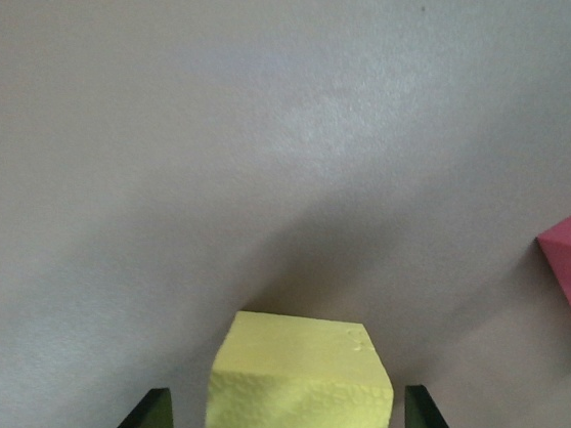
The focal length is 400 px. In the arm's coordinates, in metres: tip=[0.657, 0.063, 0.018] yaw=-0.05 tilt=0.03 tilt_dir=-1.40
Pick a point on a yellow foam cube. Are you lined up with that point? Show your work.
Yellow foam cube: at (298, 414)
Going straight down, the gripper lands at: (289, 391)
Offset right in the picture ≈ 0.005 m
Offset up in the picture ≈ 0.014 m (measured parallel to the ground, though from here the point appears below the landing spot)
Picture right, in the arm's axes = (cos(yaw), sin(yaw)) = (cos(-0.05), sin(-0.05)) = (0.999, -0.050)
Picture up, in the arm's axes = (-sin(yaw), cos(yaw)) = (0.050, 0.999)
Move = offset right × picture right + offset up × picture up = 0.005 × (0.999, -0.050) + 0.014 × (0.050, 0.999) = (0.006, 0.014) m
New position = tip + move = (0.657, 0.063) + (0.006, 0.014) = (0.663, 0.077) m
Distance to move = √(0.006² + 0.014²) = 0.015 m
Lined up (within 0.02 m)? 0.015 < 0.02, so yes
